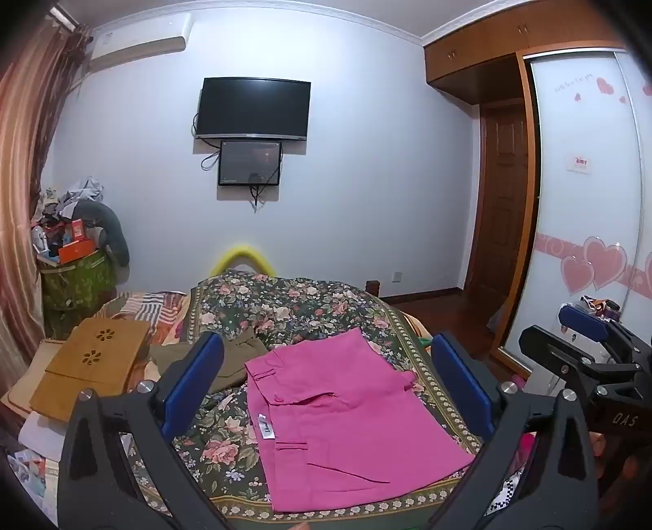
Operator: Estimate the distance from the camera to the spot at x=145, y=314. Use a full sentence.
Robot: From the lens, the spot at x=145, y=314 is about 85 cm away.
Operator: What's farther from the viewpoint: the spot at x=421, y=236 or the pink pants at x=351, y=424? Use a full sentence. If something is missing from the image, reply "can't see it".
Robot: From the camera's viewpoint, the farther of the spot at x=421, y=236 and the pink pants at x=351, y=424 is the spot at x=421, y=236.
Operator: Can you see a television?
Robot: Yes
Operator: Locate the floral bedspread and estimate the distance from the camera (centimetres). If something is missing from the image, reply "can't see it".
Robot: x=228, y=444, 31 cm
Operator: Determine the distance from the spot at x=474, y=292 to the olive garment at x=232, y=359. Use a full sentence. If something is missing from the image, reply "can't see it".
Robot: The distance from the spot at x=474, y=292 to the olive garment at x=232, y=359 is 251 cm.
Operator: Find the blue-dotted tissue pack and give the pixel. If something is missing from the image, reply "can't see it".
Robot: can't see it
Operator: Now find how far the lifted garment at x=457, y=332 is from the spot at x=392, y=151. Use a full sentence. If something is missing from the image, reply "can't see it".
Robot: can't see it
